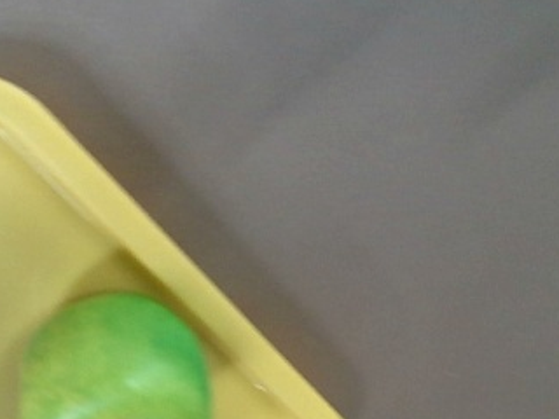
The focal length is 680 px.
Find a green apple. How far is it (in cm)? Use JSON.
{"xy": [116, 386], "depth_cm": 23.9}
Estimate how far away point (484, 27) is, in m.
0.28
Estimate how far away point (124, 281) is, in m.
0.30
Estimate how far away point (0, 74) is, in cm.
25.9
